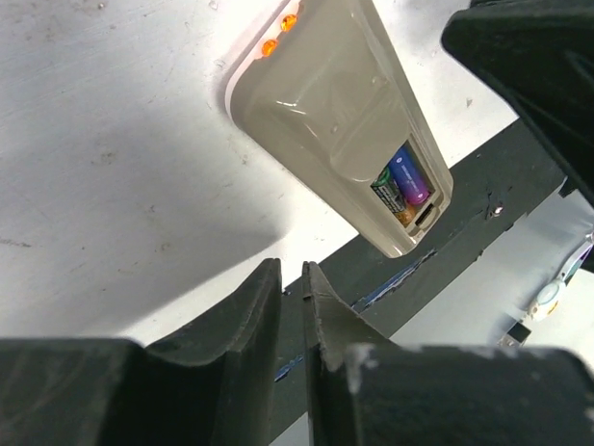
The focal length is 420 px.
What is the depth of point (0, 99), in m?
0.08
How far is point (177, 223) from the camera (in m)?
0.13
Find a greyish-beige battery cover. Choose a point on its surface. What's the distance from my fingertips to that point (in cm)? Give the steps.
Where the fingertips would meet: at (291, 267), depth ≈ 14.9 cm
Greyish-beige battery cover: at (321, 99), depth ≈ 11.9 cm
Forward = object depth − fingertip depth = 11.9 − 14.9 = -3.0 cm
Right of the fingertips ≈ 0.9 cm
Down from the fingertips ≈ -5.1 cm
Total distance = √(forward² + right² + down²) = √((-3.0)² + 0.9² + (-5.1)²) = 6.0 cm
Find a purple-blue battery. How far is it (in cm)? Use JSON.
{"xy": [402, 169], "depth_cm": 15.6}
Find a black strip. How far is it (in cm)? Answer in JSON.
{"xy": [507, 176], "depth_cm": 29.3}
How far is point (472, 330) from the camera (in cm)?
49.6
